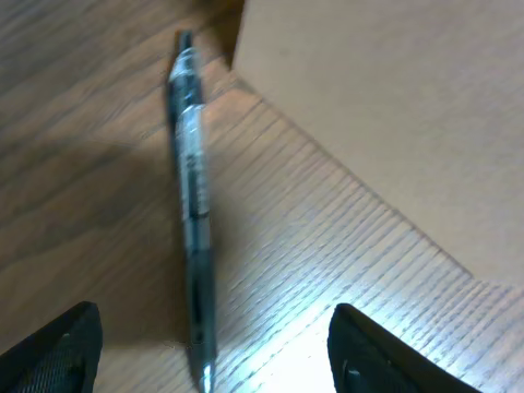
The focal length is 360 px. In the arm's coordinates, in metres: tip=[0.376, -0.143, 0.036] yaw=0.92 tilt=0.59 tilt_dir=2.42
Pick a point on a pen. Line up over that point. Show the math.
Pen: at (183, 81)
Going straight down, the gripper lands at: (204, 300)
Gap right in the image ≈ -0.009 m
Gap up in the image ≈ 0.085 m
Image right, in the arm's axes = (cos(yaw), sin(yaw)) = (cos(0.92), sin(0.92)) = (0.606, 0.796)
Image up, in the arm's axes = (-sin(yaw), cos(yaw)) = (-0.796, 0.606)
Move = gap right × image right + gap up × image up = -0.009 × (0.606, 0.796) + 0.085 × (-0.796, 0.606) = (-0.073, 0.044) m
New position = tip + move = (0.376, -0.143) + (-0.073, 0.044) = (0.303, -0.099) m
Length of the move = √((-0.073)² + 0.044²) = 0.085 m
Lined up before the move (within 0.02 m)? 0.085 ≥ 0.02, so no
